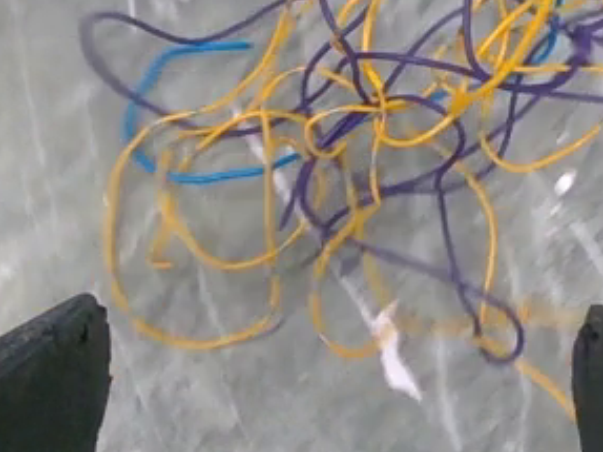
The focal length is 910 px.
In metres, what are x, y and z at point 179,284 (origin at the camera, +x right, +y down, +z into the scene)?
(-0.036, 0.018, 0.282)

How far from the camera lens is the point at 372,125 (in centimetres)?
29.7

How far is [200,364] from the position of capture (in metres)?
0.28

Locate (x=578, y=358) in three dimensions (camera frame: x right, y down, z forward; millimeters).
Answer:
(45, 21, 143)

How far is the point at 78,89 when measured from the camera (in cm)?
28.1

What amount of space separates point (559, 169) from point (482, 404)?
0.09 metres

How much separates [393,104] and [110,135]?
0.09 metres

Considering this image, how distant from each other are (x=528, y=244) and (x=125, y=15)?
0.15 metres

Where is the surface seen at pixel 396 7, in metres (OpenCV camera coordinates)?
(0.032, -0.073, 0.302)

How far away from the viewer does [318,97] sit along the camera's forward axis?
29.5cm

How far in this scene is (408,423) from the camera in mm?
292

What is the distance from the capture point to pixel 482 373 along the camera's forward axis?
0.30 metres

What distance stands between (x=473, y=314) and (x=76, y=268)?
0.13m

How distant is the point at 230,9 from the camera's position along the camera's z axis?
0.956 ft

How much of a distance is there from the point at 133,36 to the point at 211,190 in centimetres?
5.3

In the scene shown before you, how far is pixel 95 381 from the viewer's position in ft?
0.48

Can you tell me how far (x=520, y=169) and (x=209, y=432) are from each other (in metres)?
0.13

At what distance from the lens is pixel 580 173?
1.018ft
